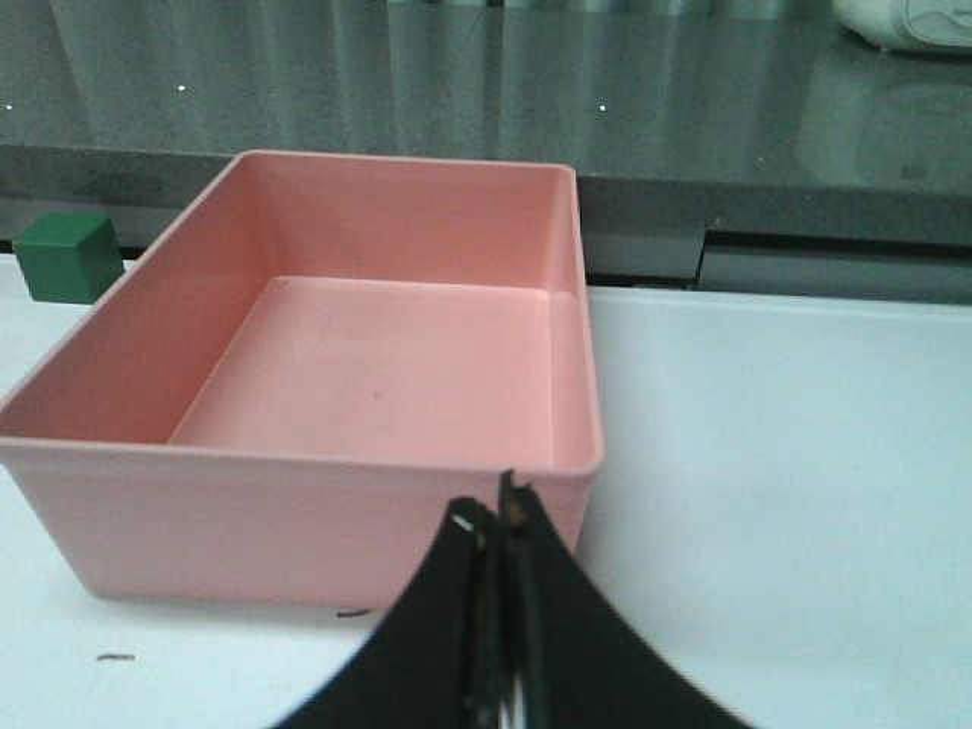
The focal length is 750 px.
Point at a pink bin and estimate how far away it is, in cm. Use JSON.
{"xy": [350, 337], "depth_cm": 52.4}
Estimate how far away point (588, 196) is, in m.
0.56
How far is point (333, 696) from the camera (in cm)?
6.7
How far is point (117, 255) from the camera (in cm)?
57.8
